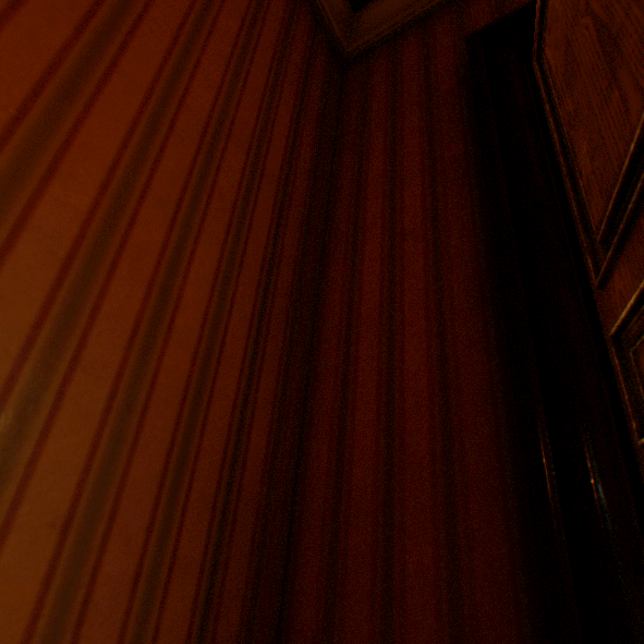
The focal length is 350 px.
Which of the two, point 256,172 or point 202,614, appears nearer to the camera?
point 202,614

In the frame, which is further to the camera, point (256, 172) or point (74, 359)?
point (256, 172)

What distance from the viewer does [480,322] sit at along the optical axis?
3.30 feet

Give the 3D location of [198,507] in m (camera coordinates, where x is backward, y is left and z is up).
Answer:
(-0.80, 0.29, -0.43)

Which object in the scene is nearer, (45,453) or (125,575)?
(45,453)

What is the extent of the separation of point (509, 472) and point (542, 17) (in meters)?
1.36

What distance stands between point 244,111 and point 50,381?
3.41 feet

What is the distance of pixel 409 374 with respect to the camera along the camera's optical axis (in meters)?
1.05

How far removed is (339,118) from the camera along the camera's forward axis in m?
1.88

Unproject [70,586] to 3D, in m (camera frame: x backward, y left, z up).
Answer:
(-0.58, 0.42, -0.45)

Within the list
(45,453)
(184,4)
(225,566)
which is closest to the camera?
(45,453)

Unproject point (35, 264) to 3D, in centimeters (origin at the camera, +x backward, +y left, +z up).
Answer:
(-62, 50, 10)

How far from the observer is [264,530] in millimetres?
964

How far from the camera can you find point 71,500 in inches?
23.6

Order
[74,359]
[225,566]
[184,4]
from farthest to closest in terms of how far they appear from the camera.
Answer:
[184,4]
[225,566]
[74,359]

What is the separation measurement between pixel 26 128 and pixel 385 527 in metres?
1.17

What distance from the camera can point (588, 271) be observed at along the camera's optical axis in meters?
0.90

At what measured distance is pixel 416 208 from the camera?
1318mm

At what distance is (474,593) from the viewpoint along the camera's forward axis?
75 cm

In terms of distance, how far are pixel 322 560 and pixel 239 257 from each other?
0.90 metres

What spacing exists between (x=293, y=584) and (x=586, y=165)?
1319 mm

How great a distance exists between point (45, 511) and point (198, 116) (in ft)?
3.34

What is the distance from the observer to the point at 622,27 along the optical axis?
59 cm
